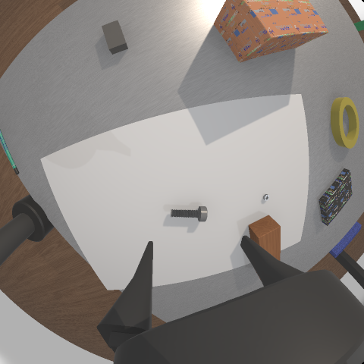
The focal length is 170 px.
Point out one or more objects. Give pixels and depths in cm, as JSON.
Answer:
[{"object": "pencil", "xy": [6, 149], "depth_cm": 18.2}, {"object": "block", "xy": [267, 235], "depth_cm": 24.2}, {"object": "bolt", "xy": [199, 213], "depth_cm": 24.3}, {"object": "box", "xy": [259, 32], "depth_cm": 12.3}]

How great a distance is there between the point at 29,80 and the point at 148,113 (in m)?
0.22

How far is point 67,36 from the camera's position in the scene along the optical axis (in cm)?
15.1

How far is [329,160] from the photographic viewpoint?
0.27m

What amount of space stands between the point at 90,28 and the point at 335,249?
1.57 m

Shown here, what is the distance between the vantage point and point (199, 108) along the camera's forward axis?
0.704 ft

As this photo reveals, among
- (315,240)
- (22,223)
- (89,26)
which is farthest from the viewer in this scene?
(315,240)

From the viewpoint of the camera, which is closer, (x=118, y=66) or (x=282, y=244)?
(x=118, y=66)

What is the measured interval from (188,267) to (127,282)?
0.13 m

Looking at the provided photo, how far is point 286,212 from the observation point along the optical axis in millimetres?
284

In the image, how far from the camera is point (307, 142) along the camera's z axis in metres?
0.25

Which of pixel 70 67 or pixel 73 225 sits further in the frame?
pixel 73 225

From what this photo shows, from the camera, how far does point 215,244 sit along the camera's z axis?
0.28 m

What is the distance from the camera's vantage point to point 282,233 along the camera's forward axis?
29.9cm

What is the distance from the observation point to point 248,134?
23.2 cm

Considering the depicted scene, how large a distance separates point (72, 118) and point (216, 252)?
0.33 meters

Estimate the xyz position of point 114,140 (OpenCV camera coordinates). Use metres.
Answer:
(-0.092, -0.057, 0.214)

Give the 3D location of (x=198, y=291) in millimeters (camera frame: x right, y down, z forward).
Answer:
(44, 242, 324)
